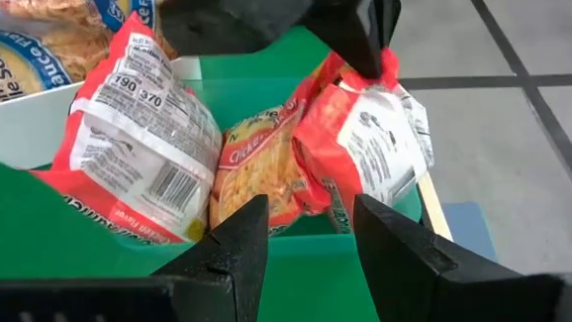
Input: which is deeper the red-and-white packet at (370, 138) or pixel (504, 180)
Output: Pixel (504, 180)
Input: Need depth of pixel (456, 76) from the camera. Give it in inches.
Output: 58.9in
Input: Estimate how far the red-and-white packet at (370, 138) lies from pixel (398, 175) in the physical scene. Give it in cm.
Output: 2.2cm
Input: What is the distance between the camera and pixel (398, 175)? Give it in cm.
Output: 15.1cm
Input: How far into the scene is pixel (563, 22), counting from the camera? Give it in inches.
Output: 67.2in
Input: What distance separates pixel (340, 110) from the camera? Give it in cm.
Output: 15.5cm
